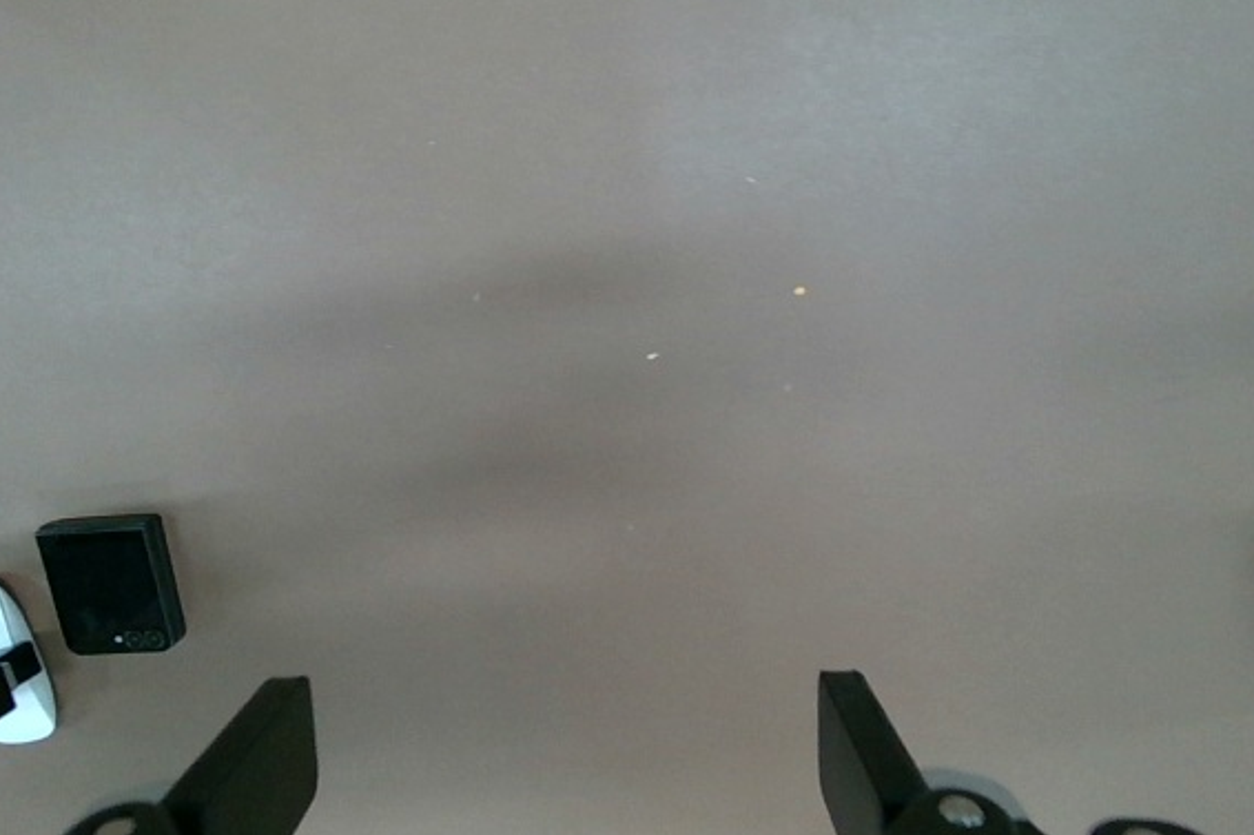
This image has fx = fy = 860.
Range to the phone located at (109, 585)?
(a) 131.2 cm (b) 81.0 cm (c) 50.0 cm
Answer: (c)
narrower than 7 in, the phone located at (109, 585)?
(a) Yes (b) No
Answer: (a)
